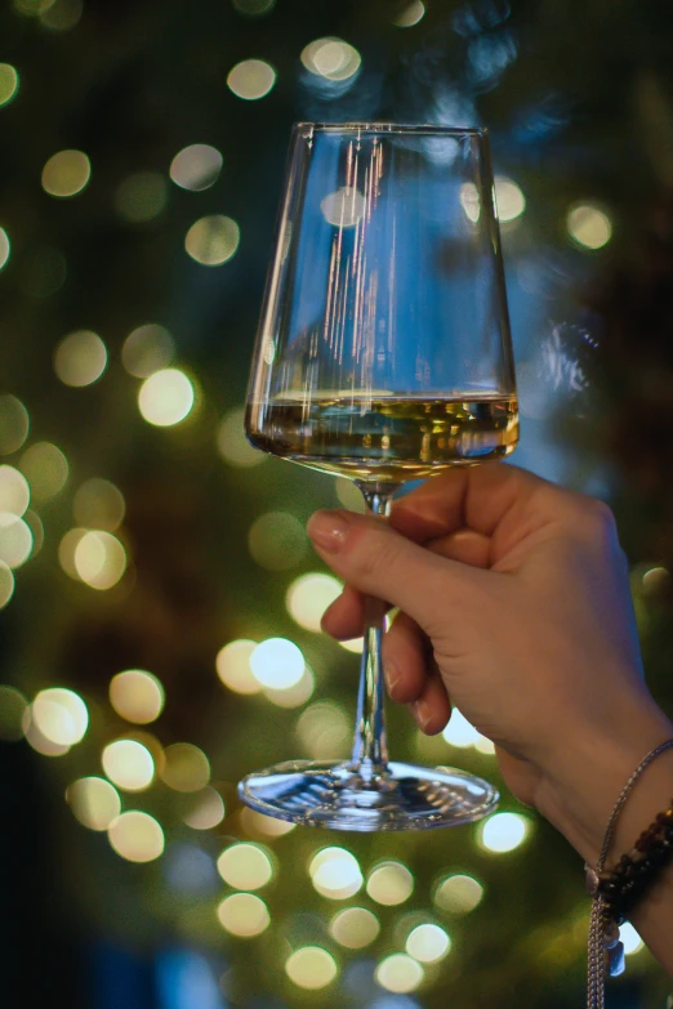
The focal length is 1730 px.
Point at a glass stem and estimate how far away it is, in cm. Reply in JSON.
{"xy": [373, 659], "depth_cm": 56.0}
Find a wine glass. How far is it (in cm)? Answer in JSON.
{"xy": [383, 396], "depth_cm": 51.2}
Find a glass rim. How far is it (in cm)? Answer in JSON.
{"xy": [393, 129], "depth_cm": 52.8}
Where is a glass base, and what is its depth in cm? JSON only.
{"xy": [368, 797], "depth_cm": 54.3}
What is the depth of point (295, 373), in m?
0.524
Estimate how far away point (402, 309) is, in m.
0.516
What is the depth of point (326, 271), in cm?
52.1
